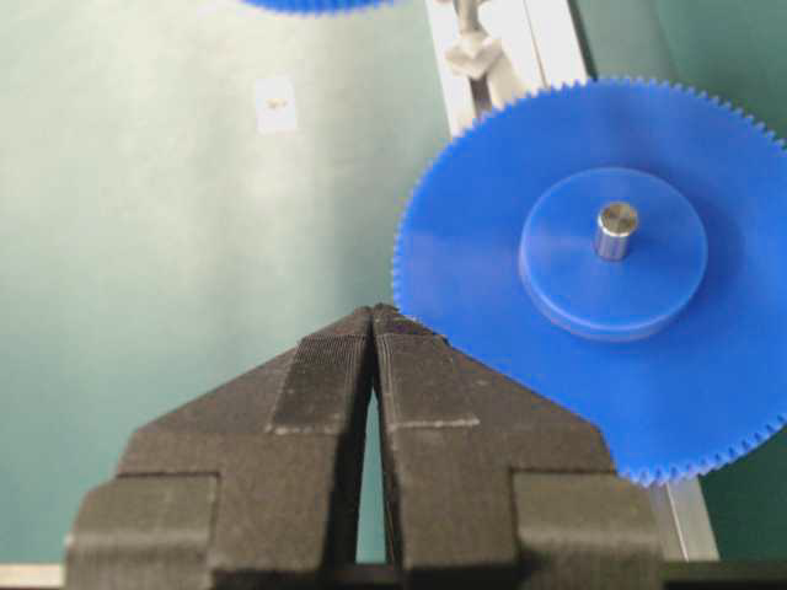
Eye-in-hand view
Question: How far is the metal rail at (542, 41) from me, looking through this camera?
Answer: About 36.0 cm.

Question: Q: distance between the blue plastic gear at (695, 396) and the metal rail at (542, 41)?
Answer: About 18.8 cm.

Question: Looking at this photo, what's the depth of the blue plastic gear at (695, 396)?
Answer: About 24.7 cm.

